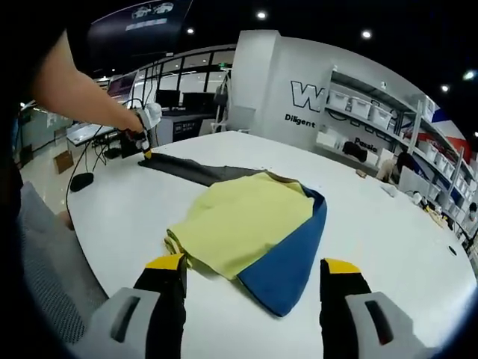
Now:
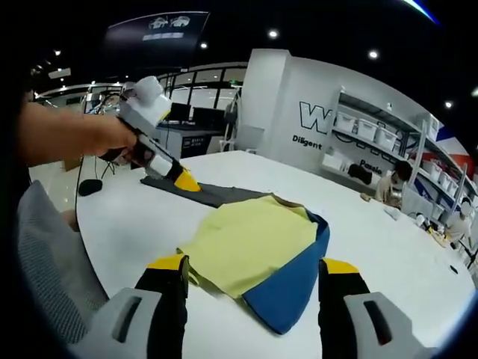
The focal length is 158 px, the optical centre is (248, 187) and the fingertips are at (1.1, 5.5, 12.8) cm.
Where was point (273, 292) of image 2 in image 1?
[270, 270]
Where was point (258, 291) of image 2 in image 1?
[254, 270]
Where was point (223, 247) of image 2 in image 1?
[216, 226]
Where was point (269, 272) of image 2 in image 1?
[265, 250]
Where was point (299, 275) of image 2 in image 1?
[297, 251]
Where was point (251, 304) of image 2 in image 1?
[247, 284]
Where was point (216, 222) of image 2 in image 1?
[208, 201]
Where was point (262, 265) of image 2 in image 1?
[257, 243]
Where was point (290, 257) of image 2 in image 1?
[286, 233]
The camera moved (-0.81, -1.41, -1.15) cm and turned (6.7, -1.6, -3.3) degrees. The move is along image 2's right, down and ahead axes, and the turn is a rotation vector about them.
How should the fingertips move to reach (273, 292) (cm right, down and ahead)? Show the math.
Same point in image 1: (270, 270)
Lens distortion: too large to triangulate
Estimated depth ≈ 20.0 cm
Right of the camera ≈ 3.9 cm
Down from the camera ≈ 15.8 cm
Offset = (right, down, depth) − fingertips = (3.9, 15.8, 20.0) − (1.1, 5.5, 12.8) = (2.8, 10.3, 7.2) cm
Between the fingers? no
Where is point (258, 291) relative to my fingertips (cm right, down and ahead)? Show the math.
Same point in image 1: (254, 270)
Lens distortion: too large to triangulate
Estimated depth ≈ 19.5 cm
Right of the camera ≈ 1.5 cm
Down from the camera ≈ 15.2 cm
Offset = (right, down, depth) − fingertips = (1.5, 15.2, 19.5) − (1.1, 5.5, 12.8) = (0.4, 9.7, 6.7) cm
Between the fingers? no
